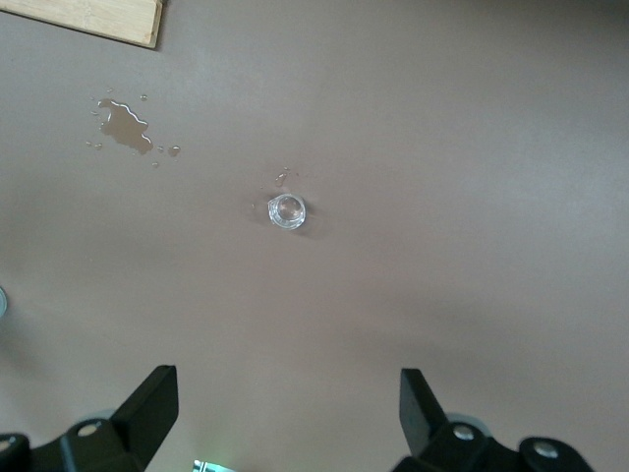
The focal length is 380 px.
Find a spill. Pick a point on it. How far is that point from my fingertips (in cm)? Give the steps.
Where the fingertips would meet: pixel (292, 376), depth ≈ 16.4 cm
Spill: pixel (123, 125), depth ≈ 55.9 cm
Forward = object depth - fingertip depth = 55.9 - 16.4 = 39.5 cm
Right of the fingertips ≈ -27.6 cm
Down from the fingertips ≈ -22.6 cm
Distance = √(forward² + right² + down²) = √(39.5² + (-27.6)² + (-22.6)²) = 53.2 cm
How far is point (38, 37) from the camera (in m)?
0.541
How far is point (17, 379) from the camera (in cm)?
64.4
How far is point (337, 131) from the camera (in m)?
0.547
